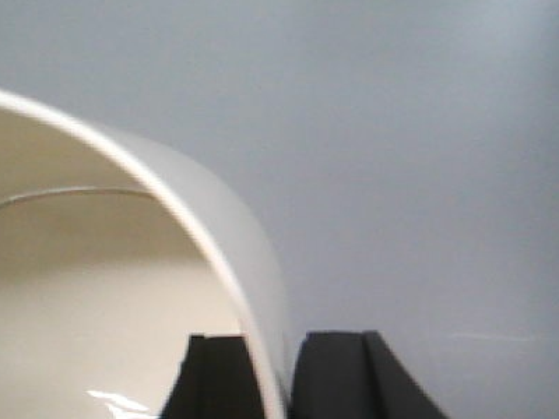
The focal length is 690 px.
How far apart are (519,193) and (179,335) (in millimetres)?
1278

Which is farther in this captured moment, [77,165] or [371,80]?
[371,80]

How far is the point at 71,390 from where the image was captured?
170mm

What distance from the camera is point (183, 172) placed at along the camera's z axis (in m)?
0.123

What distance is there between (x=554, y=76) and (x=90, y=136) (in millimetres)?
1439

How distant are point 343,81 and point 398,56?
0.133 meters

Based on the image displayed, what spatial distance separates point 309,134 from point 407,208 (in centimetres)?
22.6

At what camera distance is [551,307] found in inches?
50.69

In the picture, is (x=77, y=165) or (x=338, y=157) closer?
(x=77, y=165)

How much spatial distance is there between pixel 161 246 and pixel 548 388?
126.2cm

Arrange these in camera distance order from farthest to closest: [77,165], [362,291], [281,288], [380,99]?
1. [380,99]
2. [362,291]
3. [281,288]
4. [77,165]

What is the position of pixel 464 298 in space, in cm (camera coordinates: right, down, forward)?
(33.1, 15.9, 124.2)

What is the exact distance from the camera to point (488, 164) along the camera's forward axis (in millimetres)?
1354

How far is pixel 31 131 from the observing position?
13.2cm

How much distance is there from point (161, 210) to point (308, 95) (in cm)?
118.7

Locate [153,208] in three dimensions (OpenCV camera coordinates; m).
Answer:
(-0.029, 0.000, 0.158)

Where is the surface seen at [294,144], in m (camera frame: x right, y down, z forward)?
(0.027, -0.119, 1.262)

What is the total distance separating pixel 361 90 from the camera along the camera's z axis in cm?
135.7

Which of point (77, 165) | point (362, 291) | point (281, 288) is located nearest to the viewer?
point (77, 165)

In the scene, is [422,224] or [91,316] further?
[422,224]

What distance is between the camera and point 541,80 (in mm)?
1402

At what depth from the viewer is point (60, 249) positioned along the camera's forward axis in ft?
0.533

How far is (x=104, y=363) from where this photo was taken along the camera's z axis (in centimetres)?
16.9
